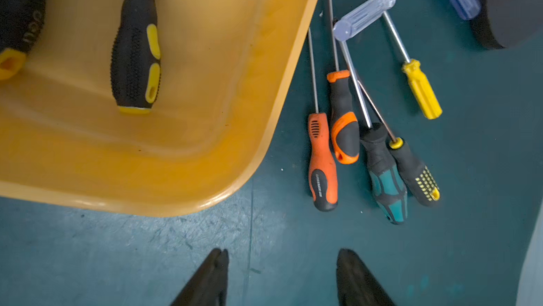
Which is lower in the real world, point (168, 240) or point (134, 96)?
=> point (168, 240)
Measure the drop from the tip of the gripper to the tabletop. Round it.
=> 11 centimeters
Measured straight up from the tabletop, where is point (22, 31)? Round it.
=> 2 centimeters
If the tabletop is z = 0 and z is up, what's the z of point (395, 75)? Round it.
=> 0 centimeters
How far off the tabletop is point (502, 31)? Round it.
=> 2 centimeters
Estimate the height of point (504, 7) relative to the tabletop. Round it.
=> 2 centimeters
